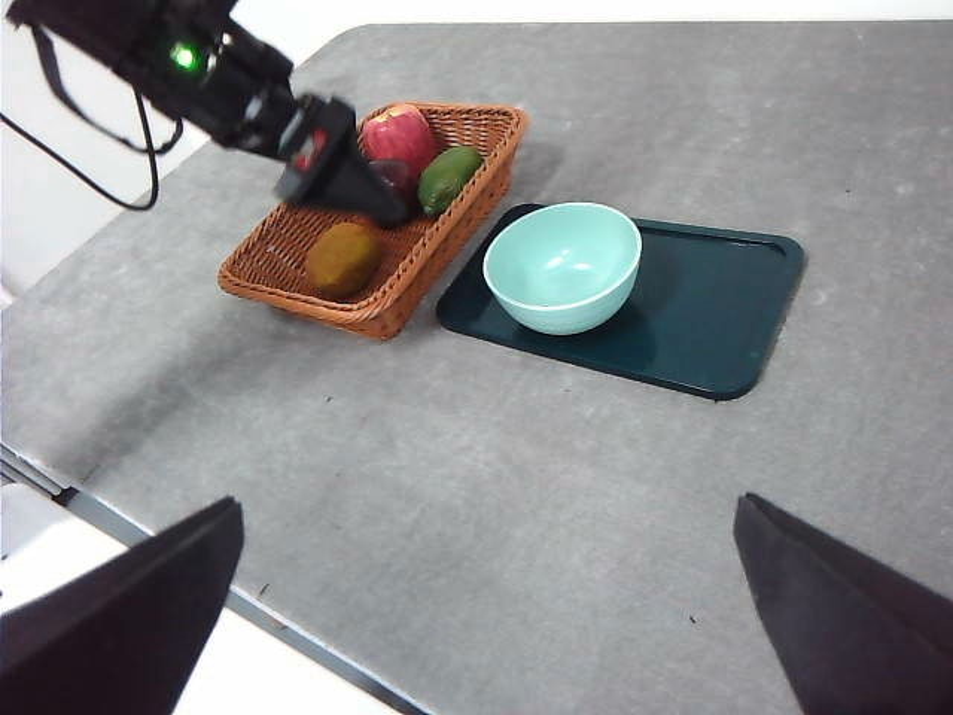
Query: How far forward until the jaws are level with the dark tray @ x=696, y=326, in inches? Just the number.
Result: 14.4
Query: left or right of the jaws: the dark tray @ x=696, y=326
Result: right
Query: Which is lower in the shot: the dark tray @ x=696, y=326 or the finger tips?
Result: The finger tips.
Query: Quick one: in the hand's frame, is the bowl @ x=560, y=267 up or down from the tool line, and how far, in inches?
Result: down 2.4
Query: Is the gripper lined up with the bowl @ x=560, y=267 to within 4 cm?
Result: Nope.
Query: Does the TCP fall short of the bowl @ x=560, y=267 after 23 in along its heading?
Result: Nope.
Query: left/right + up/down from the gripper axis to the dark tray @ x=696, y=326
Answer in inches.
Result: right 6.0 and down 3.5
